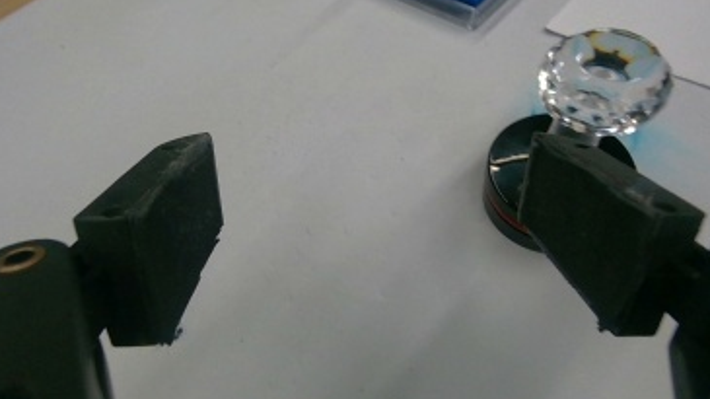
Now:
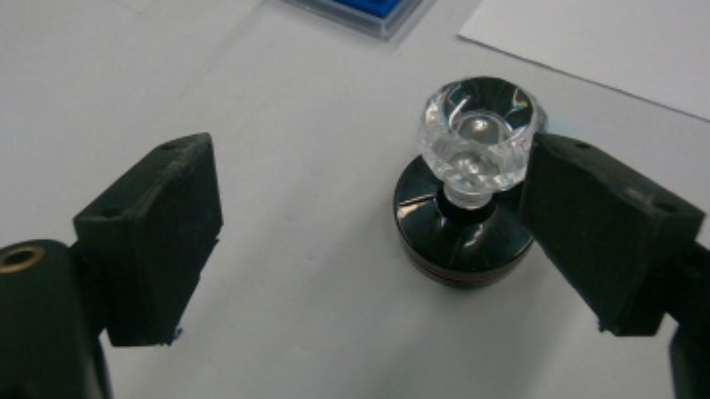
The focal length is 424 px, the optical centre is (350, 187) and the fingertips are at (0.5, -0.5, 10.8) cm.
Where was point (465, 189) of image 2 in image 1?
[582, 127]
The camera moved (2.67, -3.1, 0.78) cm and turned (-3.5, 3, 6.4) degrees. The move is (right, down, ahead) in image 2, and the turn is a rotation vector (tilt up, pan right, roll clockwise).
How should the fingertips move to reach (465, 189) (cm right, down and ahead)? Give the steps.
In image 1: (582, 127)
Lens distortion: small
Corrected for the turn = (582, 127) rotated by (3.5, -3, -6.4) degrees = (547, 78)
Disparity in y = 78 - 189 = -111 px
Pixels from centre = 78 - 187 = -109 px
Depth = (focal length · move down - pixels from centre · move ahead) / disparity = (424 · (-3.1) - (-109) · 0.78) / (-111) = (-1314.4 - (-85.02)) / (-111) = -1229.38 / (-111) = 11.1 cm
Right of the camera = (x - centre x) · depth / focal length = (465 - 350) · 11.1 / 424 = 3.0 cm
Down from the camera = (y - centre y) · depth / focal length = (189 - 187) · 11.1 / 424 = 0.1 cm
From the fingertips = (right, down, depth) - fingertips = (3.0, 0.1, 11.1) - (0.5, -0.5, 10.8) = (2.5, 0.6, 0.3) cm
Would closing now pinch that exact spot? maybe
